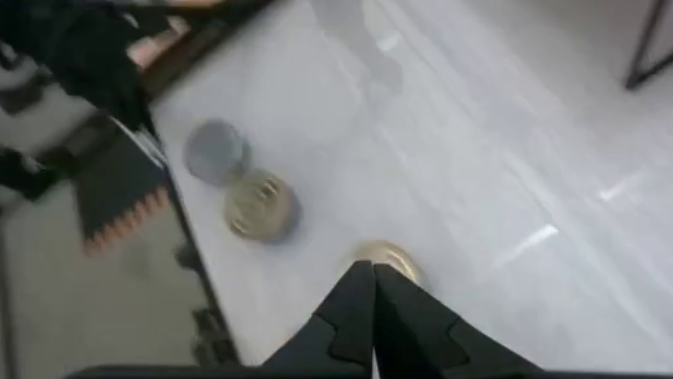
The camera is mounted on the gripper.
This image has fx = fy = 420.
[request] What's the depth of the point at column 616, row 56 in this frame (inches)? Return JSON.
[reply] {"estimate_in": 17.1}
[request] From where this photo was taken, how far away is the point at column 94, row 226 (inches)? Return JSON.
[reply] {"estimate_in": 75.6}
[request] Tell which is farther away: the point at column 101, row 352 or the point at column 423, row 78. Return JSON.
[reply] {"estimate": "point at column 101, row 352"}
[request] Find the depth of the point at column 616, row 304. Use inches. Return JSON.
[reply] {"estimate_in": 14.8}
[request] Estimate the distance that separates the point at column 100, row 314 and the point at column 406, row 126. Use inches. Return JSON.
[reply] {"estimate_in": 69.5}
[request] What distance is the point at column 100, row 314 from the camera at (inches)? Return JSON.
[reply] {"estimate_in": 69.1}
